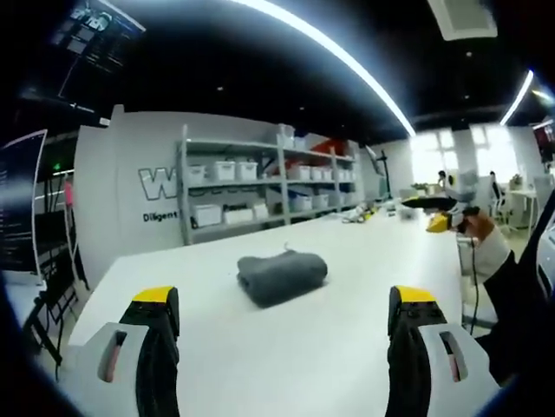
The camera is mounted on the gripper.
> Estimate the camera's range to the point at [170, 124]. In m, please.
Approximately 2.31 metres
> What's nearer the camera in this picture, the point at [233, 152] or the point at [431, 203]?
The point at [431, 203]
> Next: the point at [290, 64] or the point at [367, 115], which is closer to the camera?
The point at [290, 64]
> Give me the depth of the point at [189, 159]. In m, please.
Approximately 2.48 metres
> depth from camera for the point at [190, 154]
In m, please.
Approximately 2.48 metres
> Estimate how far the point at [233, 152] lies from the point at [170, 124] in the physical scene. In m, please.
Approximately 1.18 metres
